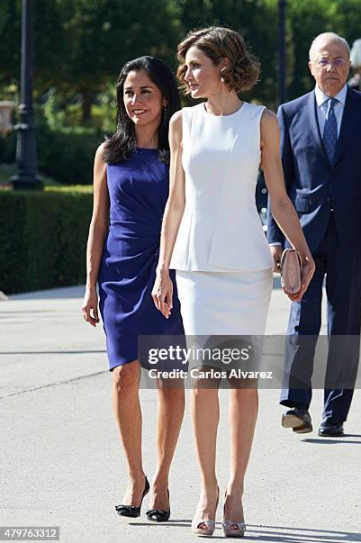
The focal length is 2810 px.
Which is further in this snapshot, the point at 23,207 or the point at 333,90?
the point at 23,207

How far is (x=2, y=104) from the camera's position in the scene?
76.8m

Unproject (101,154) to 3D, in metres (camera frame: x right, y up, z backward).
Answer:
(-0.31, 0.45, -10.84)

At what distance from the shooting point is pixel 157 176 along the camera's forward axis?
422 inches

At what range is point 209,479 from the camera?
32.4 feet

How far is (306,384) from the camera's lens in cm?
1412

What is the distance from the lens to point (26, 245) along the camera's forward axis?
33.6 meters

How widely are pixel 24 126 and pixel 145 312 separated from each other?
27189 millimetres

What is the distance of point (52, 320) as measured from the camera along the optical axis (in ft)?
83.4

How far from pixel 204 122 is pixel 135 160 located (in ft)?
2.77

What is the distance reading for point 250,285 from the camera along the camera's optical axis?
9859 millimetres

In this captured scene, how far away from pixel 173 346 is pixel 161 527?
0.70 m

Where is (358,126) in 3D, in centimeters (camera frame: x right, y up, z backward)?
(90, 73, -1423)

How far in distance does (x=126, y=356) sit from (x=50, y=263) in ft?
80.8

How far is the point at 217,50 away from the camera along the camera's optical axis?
32.3 feet

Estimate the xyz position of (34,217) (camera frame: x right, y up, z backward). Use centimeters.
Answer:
(-176, 65, -3387)

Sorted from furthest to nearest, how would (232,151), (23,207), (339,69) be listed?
(23,207)
(339,69)
(232,151)

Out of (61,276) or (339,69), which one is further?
(61,276)

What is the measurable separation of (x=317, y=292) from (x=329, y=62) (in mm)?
1169

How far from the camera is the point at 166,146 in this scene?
10.8 meters

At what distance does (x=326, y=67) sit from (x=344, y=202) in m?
0.69

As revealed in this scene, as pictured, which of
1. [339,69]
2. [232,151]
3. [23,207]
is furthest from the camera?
[23,207]
